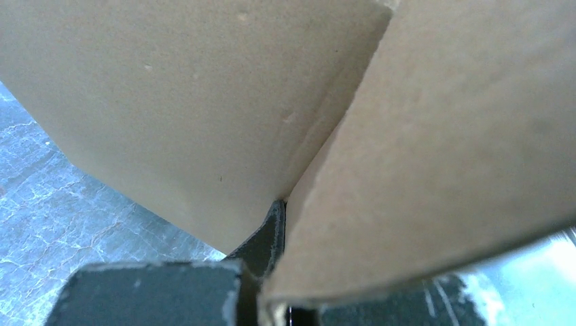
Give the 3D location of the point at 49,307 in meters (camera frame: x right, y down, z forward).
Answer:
(-0.204, 0.120, 0.244)

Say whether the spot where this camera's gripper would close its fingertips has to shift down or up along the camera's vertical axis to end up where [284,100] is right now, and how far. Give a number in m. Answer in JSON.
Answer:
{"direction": "up", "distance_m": 0.038}

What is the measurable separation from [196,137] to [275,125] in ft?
0.130

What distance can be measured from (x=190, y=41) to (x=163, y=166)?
79 mm

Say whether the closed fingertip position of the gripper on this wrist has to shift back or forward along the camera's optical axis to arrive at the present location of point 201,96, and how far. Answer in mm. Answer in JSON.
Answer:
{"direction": "back", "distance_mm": 47}

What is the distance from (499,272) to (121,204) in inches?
25.58

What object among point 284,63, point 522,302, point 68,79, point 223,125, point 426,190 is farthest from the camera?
point 522,302

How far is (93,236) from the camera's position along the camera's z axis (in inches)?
10.69

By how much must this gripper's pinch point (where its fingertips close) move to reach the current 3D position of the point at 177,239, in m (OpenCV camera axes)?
(-0.118, 0.060, 0.156)

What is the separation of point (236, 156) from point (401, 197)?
8.0 cm

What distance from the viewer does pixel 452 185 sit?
0.045 meters

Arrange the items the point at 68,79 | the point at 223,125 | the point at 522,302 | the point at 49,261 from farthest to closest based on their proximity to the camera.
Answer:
the point at 522,302, the point at 49,261, the point at 68,79, the point at 223,125

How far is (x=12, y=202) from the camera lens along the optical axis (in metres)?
0.251

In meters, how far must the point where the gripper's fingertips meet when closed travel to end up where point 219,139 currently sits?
0.052

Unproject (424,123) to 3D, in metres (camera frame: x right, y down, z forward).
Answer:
(0.024, -0.007, 0.053)

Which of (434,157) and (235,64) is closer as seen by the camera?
(434,157)

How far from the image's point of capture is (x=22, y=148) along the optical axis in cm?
26.5

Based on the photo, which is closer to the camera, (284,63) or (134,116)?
(284,63)

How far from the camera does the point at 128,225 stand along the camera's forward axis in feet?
0.944

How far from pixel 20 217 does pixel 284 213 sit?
0.269 meters

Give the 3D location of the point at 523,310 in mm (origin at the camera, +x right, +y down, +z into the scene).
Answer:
(443, 281, 558)

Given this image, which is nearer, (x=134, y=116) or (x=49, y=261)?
(x=134, y=116)

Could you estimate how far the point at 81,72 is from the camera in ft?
0.405

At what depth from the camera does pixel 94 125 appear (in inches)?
5.95

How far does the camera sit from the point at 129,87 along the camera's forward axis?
0.382ft

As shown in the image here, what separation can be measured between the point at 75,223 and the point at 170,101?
0.233 meters

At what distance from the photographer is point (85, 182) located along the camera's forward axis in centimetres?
28.0
